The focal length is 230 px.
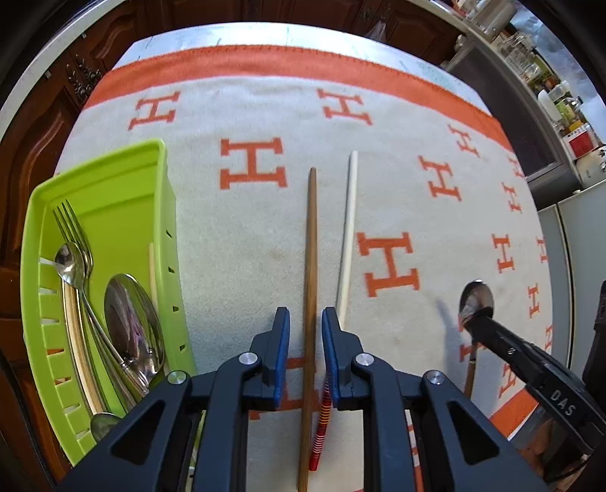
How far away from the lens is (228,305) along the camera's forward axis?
0.13 m

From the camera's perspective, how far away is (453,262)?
17.3cm

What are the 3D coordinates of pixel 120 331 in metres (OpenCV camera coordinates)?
(-0.095, 0.039, 0.090)

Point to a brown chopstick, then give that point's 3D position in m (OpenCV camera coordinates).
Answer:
[311,265], at (0.006, 0.005, 0.145)

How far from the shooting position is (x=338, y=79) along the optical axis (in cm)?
19.3

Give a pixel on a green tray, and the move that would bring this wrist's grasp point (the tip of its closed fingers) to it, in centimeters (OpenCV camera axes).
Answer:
(114, 182), offset (-11.7, -8.2, -2.5)

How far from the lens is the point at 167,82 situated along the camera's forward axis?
6.05 inches

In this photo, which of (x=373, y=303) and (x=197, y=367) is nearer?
(x=197, y=367)

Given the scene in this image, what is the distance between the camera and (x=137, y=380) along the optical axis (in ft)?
0.32

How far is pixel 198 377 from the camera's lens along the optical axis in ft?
0.24

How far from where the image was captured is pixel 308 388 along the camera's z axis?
0.13 m

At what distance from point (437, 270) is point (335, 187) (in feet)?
0.35

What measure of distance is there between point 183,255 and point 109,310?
59 millimetres

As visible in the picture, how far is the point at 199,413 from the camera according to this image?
0.06 metres

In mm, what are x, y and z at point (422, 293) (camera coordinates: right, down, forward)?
(92, 28, 160)

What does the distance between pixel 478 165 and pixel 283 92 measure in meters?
0.25

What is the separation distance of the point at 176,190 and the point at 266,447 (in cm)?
18.4

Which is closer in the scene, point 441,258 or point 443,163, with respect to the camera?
point 441,258
